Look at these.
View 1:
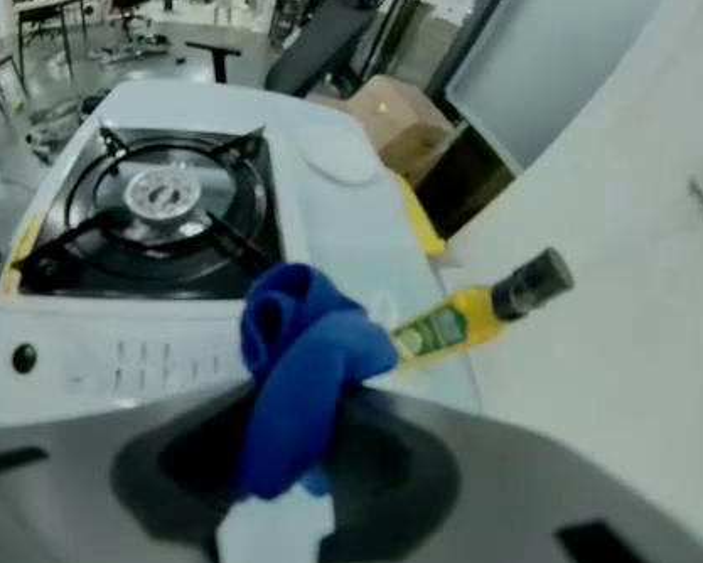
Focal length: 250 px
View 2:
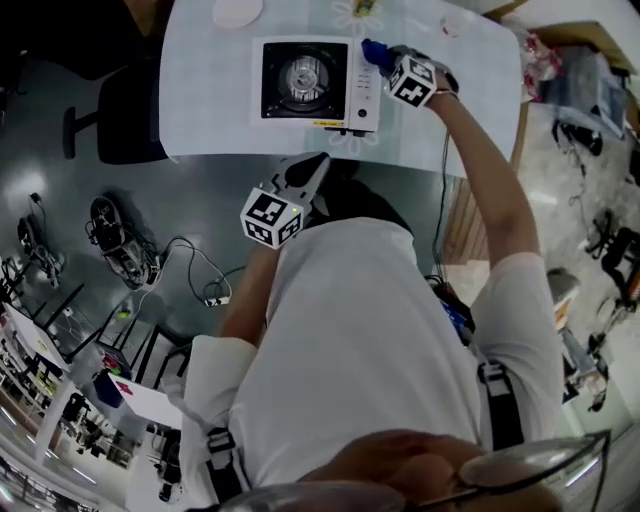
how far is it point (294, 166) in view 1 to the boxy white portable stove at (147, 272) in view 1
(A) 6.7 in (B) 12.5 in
B
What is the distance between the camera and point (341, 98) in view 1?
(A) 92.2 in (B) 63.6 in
A
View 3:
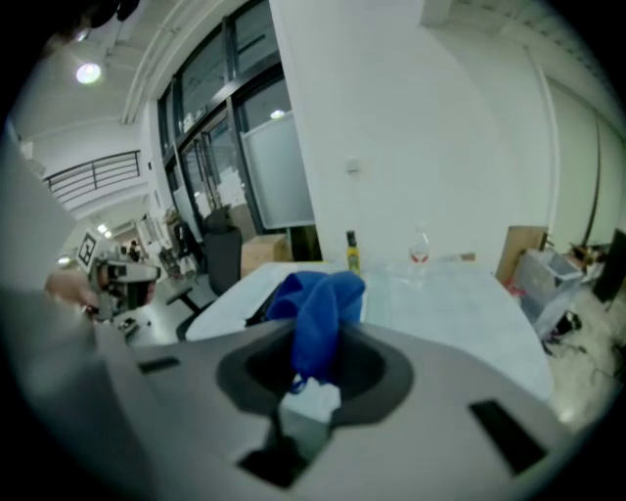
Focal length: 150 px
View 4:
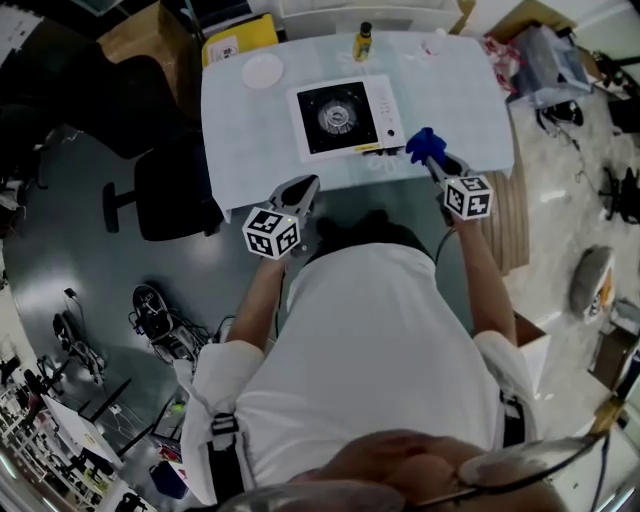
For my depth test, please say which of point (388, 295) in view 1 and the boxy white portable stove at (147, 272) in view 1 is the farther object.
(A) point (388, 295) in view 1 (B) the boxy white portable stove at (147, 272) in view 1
A
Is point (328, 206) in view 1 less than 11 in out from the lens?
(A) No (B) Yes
A
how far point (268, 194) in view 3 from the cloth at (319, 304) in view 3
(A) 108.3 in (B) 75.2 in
B
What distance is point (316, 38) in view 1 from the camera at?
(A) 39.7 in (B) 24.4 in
B
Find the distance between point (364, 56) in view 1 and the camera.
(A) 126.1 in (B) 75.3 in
B
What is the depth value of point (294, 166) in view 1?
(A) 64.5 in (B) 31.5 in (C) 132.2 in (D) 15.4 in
D
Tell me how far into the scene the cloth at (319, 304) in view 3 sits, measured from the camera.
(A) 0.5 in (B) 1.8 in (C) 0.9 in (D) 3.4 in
D
